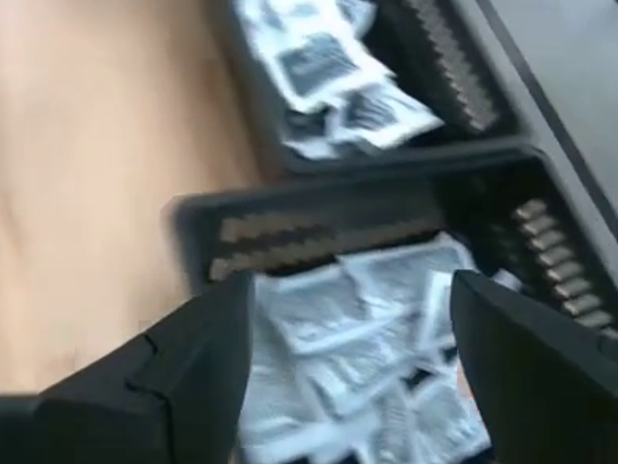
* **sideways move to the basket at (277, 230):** 0.020 m left
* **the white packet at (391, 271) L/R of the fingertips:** right
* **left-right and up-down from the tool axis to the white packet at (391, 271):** 0.024 m right / 0.045 m down
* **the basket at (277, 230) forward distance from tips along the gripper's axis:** 0.064 m
